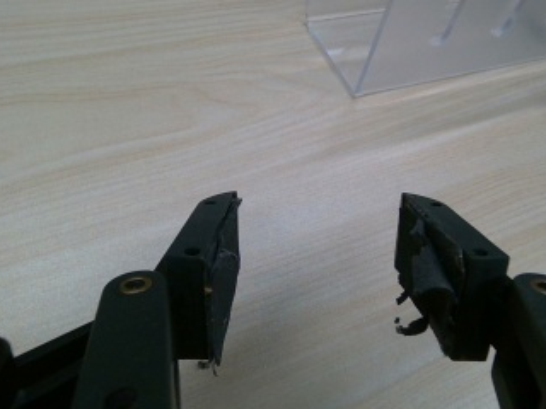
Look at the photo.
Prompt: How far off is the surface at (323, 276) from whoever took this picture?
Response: 139 mm.

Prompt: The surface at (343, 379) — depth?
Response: 122 mm.

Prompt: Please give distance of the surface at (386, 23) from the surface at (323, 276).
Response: 107 mm.

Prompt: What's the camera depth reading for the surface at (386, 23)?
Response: 151 mm.

